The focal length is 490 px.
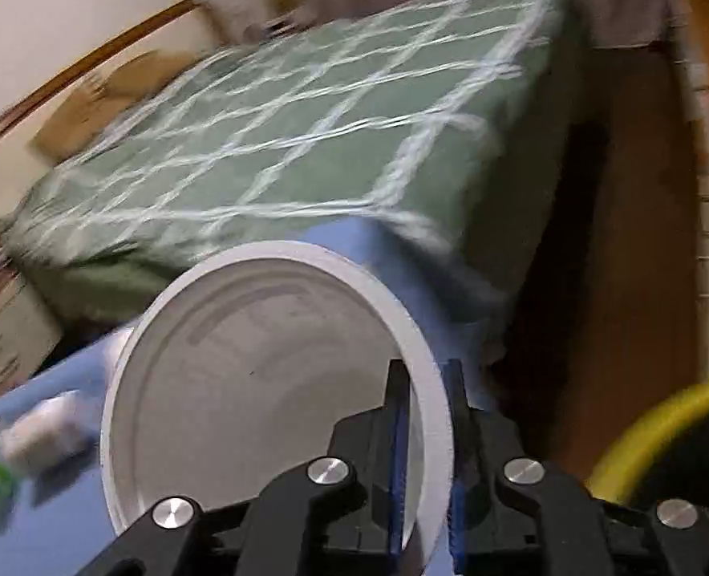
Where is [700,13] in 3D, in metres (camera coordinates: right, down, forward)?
(0.892, -0.723, 0.906)

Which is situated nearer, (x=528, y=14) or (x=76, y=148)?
(x=528, y=14)

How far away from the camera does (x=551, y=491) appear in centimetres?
7.0

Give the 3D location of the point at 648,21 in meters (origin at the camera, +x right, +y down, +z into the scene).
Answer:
(1.521, -1.412, 1.981)

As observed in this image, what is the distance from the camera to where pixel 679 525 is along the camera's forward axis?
58mm

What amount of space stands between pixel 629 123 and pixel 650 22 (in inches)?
36.35

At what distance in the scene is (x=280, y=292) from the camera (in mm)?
143

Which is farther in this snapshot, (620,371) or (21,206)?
(21,206)

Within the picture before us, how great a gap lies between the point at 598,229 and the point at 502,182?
61.7 centimetres

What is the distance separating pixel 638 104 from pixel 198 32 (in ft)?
8.088

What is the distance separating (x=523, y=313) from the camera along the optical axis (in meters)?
1.253

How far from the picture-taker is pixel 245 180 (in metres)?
1.051

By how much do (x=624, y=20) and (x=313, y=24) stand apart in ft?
6.544

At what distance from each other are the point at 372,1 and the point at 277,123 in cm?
199.8

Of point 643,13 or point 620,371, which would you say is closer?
point 620,371

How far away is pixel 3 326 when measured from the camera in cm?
163.2

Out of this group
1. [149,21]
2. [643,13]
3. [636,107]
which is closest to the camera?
[636,107]

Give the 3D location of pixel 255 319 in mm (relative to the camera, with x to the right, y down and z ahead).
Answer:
(-30, 10, 147)

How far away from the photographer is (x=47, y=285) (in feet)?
5.155

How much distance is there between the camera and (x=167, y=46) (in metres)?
2.451

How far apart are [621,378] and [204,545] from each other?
112.5cm

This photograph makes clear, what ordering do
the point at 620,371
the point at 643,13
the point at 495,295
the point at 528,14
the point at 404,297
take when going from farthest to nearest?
1. the point at 643,13
2. the point at 528,14
3. the point at 620,371
4. the point at 495,295
5. the point at 404,297

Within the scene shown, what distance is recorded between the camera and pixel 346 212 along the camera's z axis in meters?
0.745
